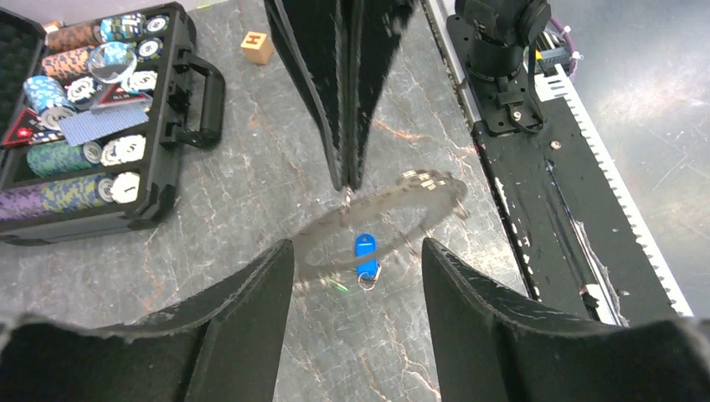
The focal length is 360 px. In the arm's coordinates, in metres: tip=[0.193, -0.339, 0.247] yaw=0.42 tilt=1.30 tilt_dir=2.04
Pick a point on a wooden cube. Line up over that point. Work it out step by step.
Wooden cube: at (257, 46)
Where the gripper would land: (399, 315)
Error right in the picture ≈ -0.177 m
Error up in the picture ≈ 0.357 m
Picture right, in the arm's axes = (cos(yaw), sin(yaw)) = (cos(0.42), sin(0.42)) = (0.913, 0.408)
Picture up, in the arm's axes = (-sin(yaw), cos(yaw)) = (-0.408, 0.913)
Move = error right × picture right + error up × picture up = -0.177 × (0.913, 0.408) + 0.357 × (-0.408, 0.913) = (-0.307, 0.254) m
New position = tip + move = (0.193, -0.339) + (-0.307, 0.254) = (-0.114, -0.085) m
Length of the move = √((-0.307)² + 0.254²) = 0.398 m
Lined up before the move (within 0.02 m)? 0.398 ≥ 0.02, so no
